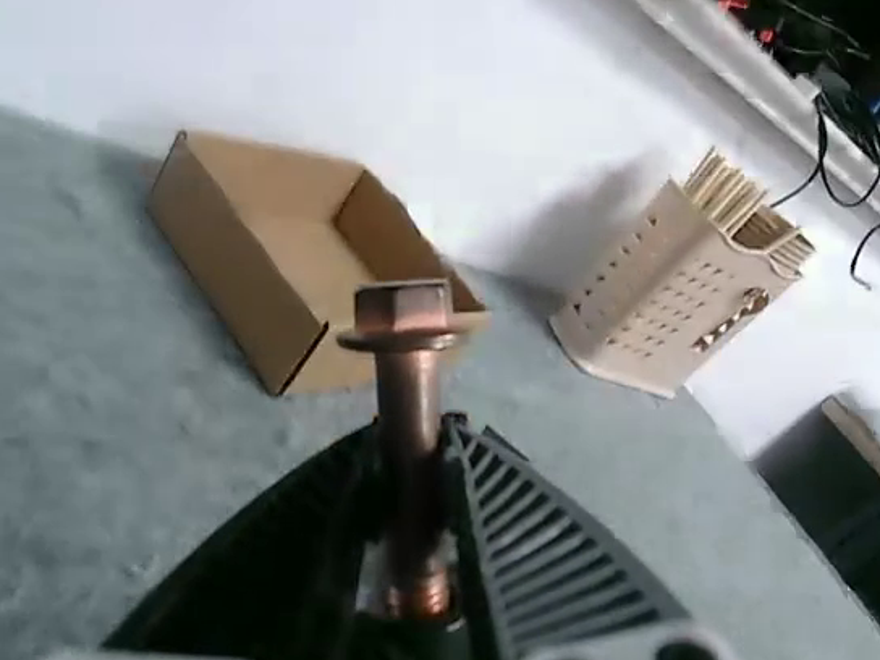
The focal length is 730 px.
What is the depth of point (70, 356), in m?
0.310
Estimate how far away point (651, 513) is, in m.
0.509
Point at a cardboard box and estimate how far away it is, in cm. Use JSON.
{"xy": [280, 230], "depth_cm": 48.8}
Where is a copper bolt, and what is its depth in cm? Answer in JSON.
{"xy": [403, 319], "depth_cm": 10.5}
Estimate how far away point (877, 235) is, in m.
0.798
